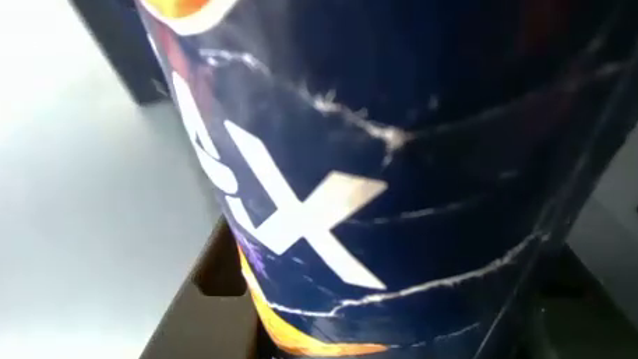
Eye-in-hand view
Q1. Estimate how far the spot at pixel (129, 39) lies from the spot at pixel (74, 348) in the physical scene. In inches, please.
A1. 6.3 inches

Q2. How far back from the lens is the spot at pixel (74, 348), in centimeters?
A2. 22.4 centimeters

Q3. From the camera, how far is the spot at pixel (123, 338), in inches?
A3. 8.8 inches

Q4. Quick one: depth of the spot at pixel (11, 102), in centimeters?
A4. 34.8 centimeters

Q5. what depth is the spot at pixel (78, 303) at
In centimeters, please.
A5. 23.9 centimeters

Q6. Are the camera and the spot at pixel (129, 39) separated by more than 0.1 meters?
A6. Yep

